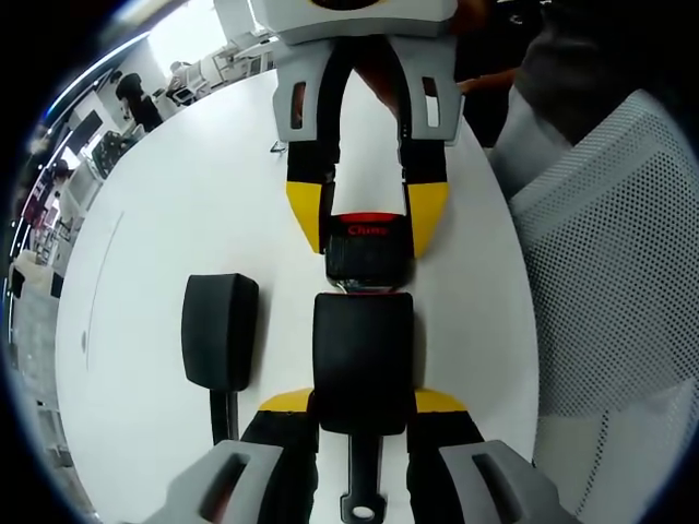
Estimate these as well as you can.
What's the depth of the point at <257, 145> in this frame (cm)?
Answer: 22.4
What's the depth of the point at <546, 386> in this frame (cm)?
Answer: 12.6
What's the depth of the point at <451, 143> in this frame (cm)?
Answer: 9.5
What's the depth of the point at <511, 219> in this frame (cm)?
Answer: 15.8
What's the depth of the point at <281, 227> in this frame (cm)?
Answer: 17.3
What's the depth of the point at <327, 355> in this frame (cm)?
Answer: 10.6
